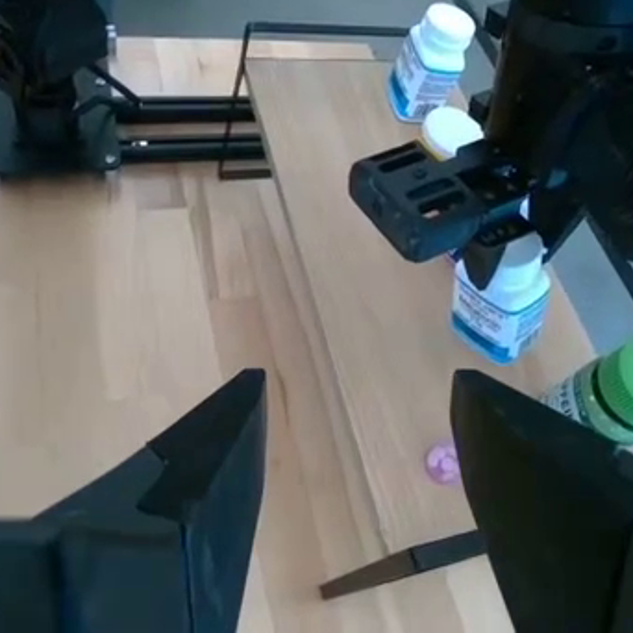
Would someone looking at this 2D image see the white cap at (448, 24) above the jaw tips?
Yes
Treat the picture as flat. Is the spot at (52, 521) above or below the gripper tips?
Below
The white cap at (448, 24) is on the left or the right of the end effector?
Right
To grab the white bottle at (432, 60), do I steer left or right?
Right
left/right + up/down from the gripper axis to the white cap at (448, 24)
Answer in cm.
10.4 cm right, 9.0 cm up
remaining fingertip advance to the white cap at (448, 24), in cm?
About 40.1 cm
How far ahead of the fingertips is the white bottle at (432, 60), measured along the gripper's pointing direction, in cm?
About 40.5 cm
